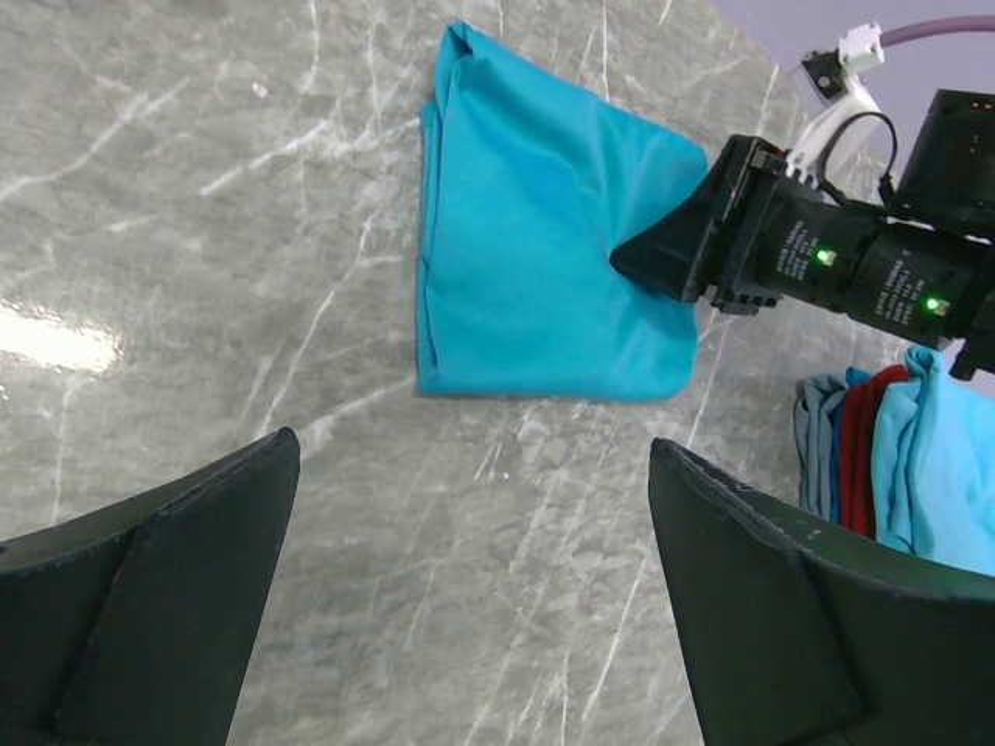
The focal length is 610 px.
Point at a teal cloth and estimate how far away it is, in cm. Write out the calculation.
Location: (544, 174)
Endpoints: (556, 394), (567, 82)
Apparent size = sqrt((567 - 556)^2 + (394 - 82)^2) = 312 px
True size: about 20.5 cm
Distance from the camera = focal length * true size / apparent size = 610 * 20.5 / 312 = 40.1 cm
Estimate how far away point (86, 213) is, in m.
0.267
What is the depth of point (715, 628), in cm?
10.2
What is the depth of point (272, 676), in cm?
29.6
